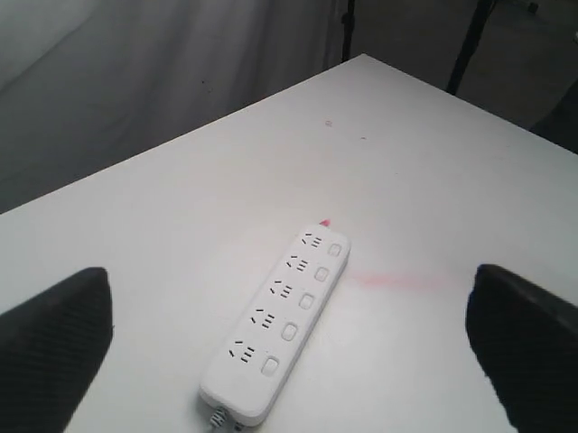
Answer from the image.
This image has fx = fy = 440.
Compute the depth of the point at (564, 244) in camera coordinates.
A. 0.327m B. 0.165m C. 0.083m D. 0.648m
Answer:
D
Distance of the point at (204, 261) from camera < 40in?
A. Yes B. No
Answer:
A
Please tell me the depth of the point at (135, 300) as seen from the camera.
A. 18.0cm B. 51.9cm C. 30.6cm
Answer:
B
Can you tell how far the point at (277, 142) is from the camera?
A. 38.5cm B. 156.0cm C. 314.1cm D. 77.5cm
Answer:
D
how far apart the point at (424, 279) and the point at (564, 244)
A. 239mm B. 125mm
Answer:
A
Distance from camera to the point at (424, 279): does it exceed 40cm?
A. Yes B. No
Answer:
A
